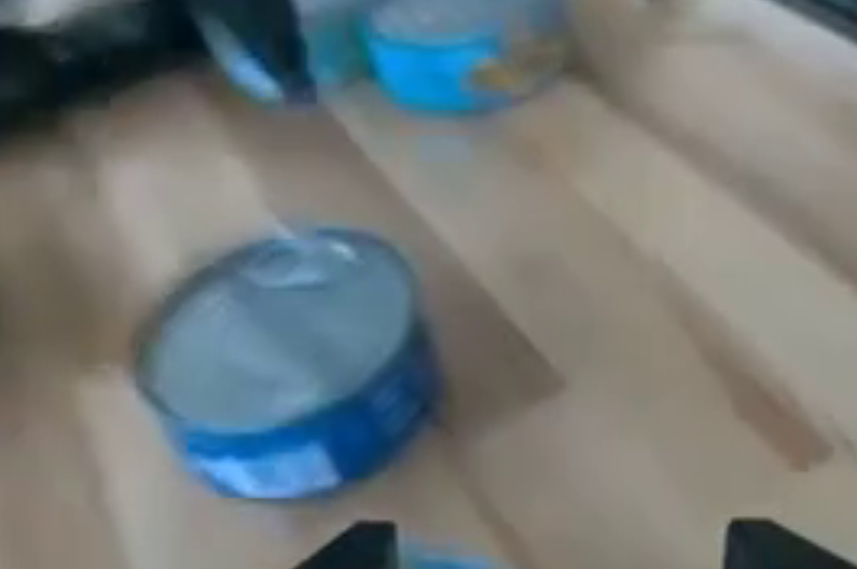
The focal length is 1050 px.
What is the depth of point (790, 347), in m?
0.30
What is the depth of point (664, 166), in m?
0.37
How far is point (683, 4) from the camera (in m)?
0.46
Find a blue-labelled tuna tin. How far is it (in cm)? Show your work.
Pixel: (289, 379)
Endpoints: (165, 431), (416, 305)
Size in the image = √((416 − 165)² + (431 − 305)²) = 281 px
True size ≈ 7.8 cm
Distance = focal length × true size ÷ size in the image = 1050 × 7.8 ÷ 281 = 29.1 cm
